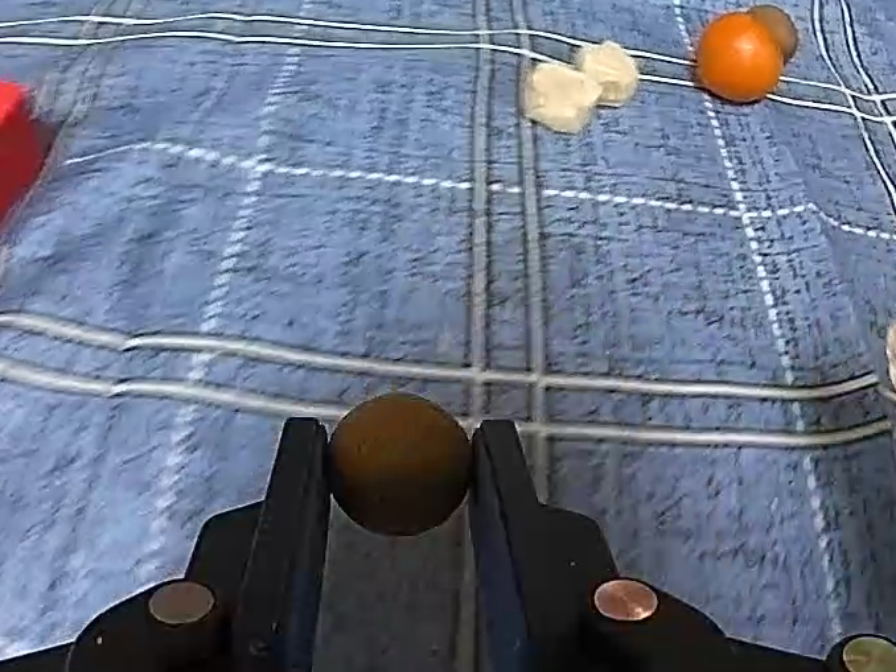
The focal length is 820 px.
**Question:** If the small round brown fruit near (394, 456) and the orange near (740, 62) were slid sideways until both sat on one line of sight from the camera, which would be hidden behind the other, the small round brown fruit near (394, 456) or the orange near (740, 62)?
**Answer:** the orange

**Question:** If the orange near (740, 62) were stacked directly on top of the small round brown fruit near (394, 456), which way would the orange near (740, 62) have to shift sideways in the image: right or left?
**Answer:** left

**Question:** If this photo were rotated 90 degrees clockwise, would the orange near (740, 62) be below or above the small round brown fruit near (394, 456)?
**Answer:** below

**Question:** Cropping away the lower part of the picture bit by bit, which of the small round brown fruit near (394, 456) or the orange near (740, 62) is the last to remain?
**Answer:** the orange

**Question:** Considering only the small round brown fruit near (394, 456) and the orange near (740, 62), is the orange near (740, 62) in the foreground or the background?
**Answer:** the background

